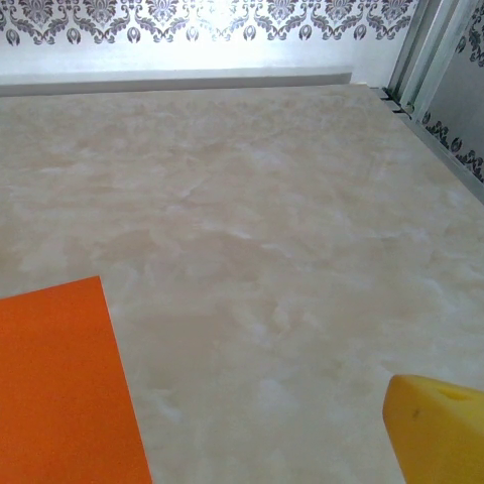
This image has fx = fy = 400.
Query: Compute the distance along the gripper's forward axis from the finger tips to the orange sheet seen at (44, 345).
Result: 8.9 centimeters
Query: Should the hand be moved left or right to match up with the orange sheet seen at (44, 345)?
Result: left
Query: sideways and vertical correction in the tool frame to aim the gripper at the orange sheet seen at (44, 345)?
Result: left: 7.3 centimeters, then down: 5.9 centimeters
